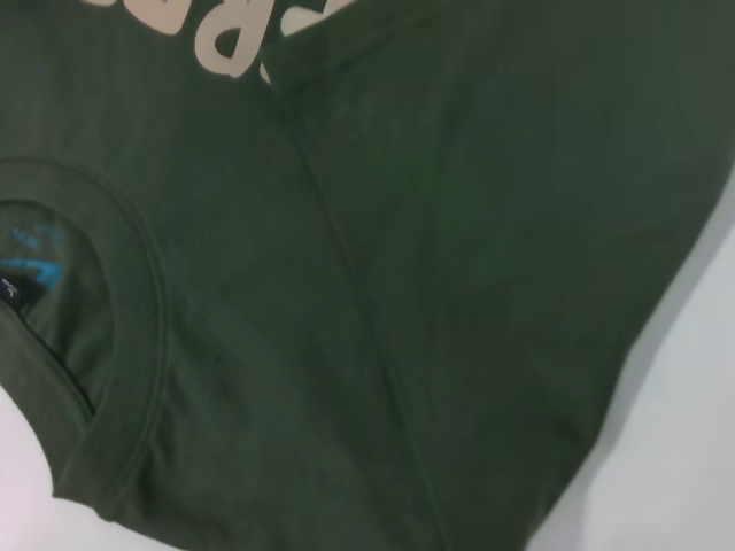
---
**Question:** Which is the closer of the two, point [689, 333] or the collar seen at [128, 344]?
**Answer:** point [689, 333]

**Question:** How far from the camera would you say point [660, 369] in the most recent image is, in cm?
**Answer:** 23.7 cm

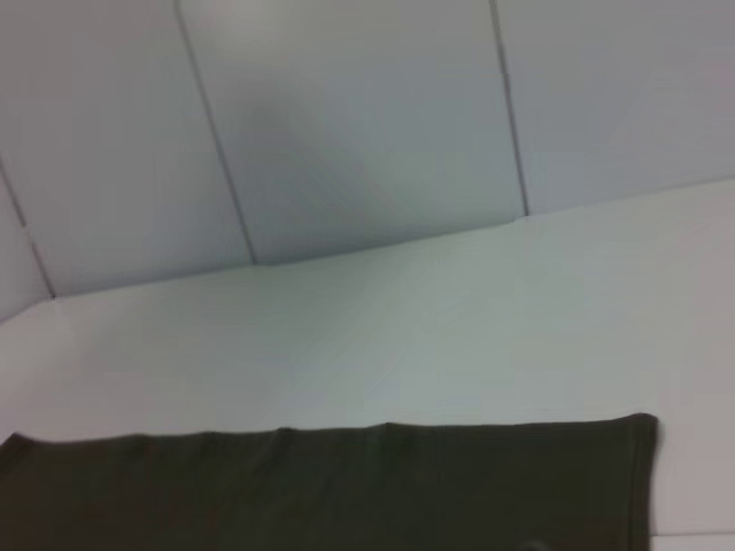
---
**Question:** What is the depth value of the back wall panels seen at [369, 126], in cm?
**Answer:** 85.5 cm

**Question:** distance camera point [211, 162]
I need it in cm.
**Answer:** 93.5 cm

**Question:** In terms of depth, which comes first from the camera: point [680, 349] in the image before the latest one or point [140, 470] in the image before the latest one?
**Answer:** point [680, 349] in the image before the latest one

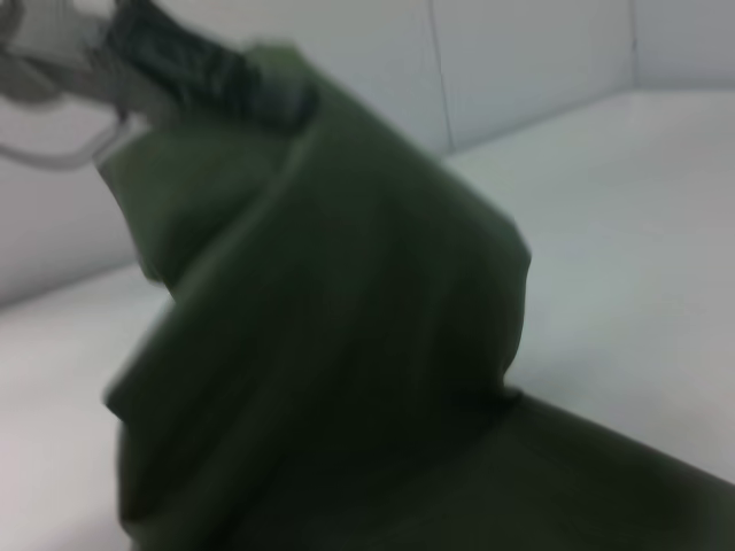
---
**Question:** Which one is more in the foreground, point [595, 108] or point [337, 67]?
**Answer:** point [337, 67]

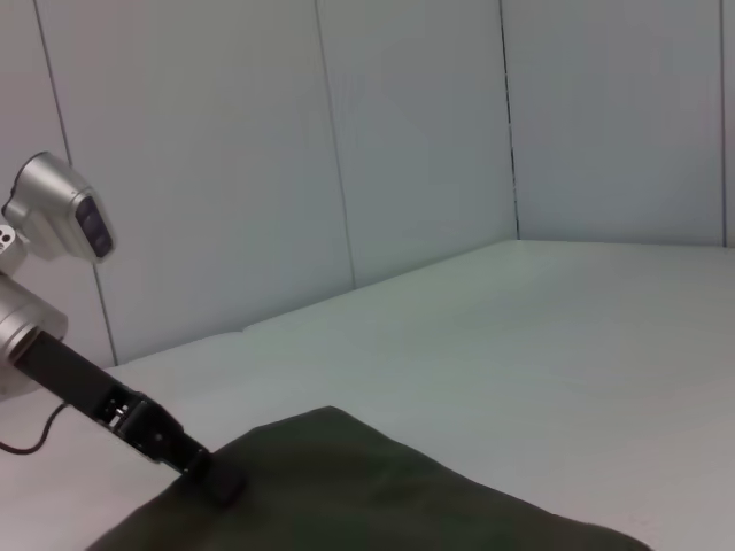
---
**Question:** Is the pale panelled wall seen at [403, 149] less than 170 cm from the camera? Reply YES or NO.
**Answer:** YES

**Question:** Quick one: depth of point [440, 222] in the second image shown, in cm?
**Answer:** 87.7 cm

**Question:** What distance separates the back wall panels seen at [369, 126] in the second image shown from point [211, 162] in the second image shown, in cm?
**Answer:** 22.8 cm

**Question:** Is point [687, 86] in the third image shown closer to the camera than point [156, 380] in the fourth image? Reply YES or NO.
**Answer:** NO

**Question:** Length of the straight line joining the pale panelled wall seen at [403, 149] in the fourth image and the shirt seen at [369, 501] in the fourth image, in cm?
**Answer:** 74.0 cm

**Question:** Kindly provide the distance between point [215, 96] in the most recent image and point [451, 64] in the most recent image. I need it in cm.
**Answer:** 42.7 cm

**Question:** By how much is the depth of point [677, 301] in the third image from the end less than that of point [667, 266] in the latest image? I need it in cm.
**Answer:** 38.6 cm

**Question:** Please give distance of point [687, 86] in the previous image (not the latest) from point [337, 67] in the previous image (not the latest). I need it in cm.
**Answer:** 55.1 cm

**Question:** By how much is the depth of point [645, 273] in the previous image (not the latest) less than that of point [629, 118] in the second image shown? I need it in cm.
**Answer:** 28.6 cm

